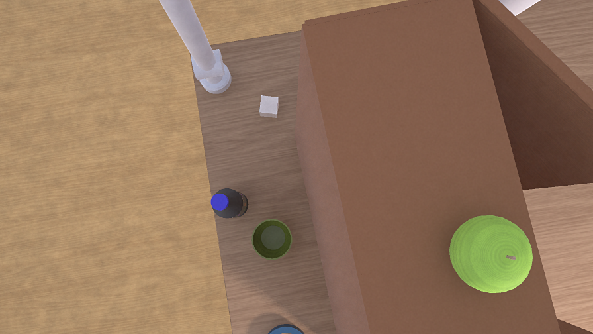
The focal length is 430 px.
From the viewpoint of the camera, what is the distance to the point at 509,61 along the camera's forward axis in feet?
1.479

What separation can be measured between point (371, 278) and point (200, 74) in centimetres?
65.6

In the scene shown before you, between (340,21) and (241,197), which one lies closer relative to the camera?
(340,21)

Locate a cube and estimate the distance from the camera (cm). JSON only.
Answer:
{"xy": [269, 107], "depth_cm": 98.2}

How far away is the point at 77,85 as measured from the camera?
183.3cm

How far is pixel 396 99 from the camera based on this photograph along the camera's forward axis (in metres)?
0.405

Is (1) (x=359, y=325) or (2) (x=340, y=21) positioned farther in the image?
(1) (x=359, y=325)

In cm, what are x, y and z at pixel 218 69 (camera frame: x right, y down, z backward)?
(-16.4, -20.5, -90.6)

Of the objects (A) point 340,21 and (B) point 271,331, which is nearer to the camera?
(A) point 340,21

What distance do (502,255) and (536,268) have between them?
0.085m

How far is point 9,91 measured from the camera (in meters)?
1.826

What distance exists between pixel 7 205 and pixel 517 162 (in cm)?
191.6

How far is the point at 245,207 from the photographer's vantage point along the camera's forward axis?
94.6cm

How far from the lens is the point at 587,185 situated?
101.4cm

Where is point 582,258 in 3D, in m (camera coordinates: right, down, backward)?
(0.663, 0.211, -0.995)

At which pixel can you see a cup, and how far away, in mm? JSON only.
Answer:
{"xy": [271, 239], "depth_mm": 984}

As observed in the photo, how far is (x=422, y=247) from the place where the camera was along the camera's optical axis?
15.37 inches

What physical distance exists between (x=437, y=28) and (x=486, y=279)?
0.770 ft

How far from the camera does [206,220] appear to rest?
70.08 inches

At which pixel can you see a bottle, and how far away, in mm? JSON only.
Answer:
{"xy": [229, 203], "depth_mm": 793}
